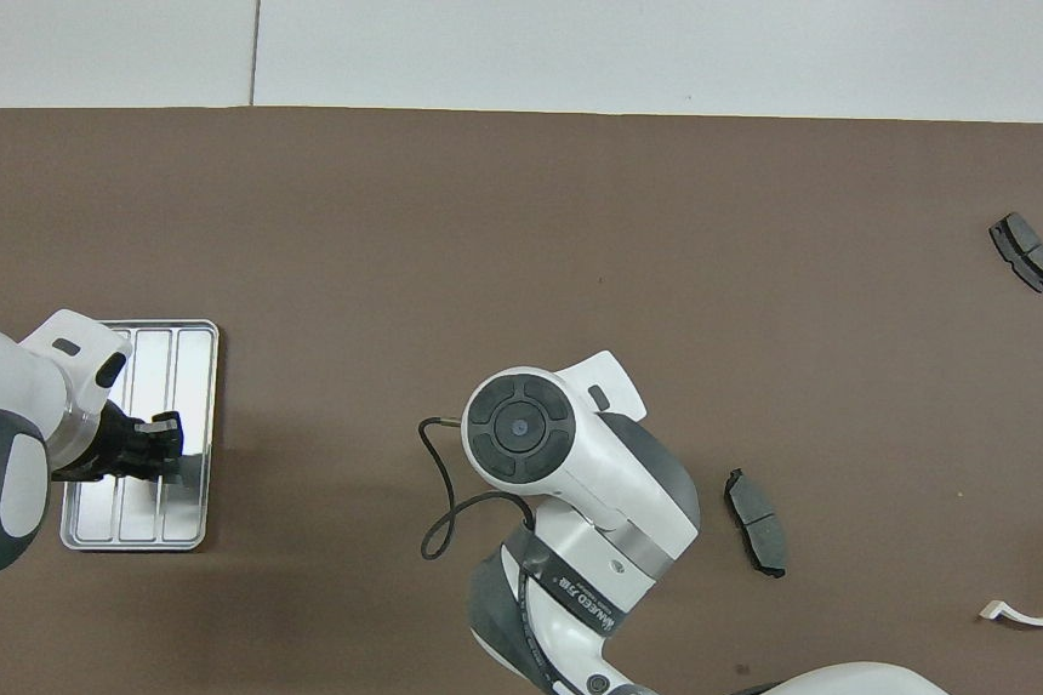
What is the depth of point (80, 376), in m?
0.656
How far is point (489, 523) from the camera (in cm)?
86.3
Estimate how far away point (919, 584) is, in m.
0.861
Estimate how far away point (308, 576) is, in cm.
85.5
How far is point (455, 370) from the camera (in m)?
0.889
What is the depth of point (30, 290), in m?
0.893
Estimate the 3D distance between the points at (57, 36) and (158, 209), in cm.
24.5
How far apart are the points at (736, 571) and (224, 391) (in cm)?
57.0
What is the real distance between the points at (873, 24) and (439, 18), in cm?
50.0
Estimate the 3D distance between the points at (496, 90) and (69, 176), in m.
0.485
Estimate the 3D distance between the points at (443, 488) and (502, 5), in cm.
56.1
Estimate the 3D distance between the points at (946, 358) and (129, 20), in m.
0.990
